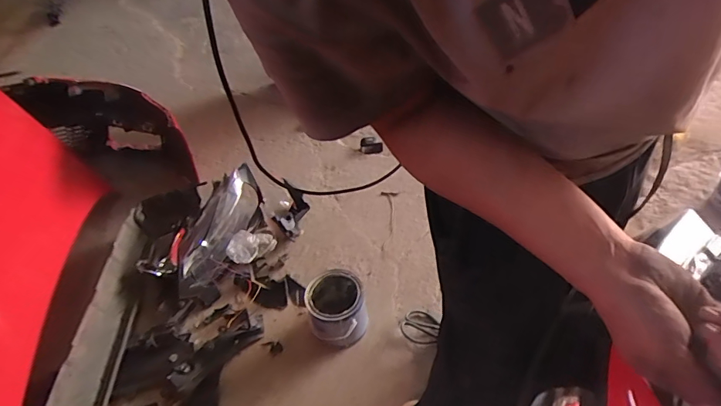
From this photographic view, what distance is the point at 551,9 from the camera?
0.24 metres

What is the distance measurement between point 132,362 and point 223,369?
0.24 m

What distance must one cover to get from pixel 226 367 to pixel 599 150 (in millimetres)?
1067

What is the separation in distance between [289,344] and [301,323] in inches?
2.71

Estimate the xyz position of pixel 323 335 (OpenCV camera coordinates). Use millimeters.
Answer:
(-96, 348, 1150)

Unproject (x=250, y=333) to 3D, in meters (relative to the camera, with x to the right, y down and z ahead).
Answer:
(-0.311, 0.369, 1.237)

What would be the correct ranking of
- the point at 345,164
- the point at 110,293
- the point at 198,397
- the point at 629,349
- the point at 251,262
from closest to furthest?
the point at 629,349 → the point at 198,397 → the point at 110,293 → the point at 251,262 → the point at 345,164

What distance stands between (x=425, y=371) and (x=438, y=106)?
0.94m

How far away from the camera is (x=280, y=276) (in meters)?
1.40

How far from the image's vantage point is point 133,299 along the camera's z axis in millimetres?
1230

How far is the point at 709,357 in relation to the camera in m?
0.32

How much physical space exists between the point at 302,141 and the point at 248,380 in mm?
1040

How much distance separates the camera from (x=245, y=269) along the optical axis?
1.39 meters

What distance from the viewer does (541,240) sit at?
0.36 metres

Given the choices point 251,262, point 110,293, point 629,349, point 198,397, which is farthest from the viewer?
point 251,262

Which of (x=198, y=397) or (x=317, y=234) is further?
(x=317, y=234)

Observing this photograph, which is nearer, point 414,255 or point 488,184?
point 488,184

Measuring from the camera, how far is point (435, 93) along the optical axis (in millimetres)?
381

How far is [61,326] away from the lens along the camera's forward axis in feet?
3.80

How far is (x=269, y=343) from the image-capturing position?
1.23 metres

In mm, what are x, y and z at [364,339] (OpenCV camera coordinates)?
(12, 384, 1235)

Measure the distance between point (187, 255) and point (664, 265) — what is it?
49.38 inches
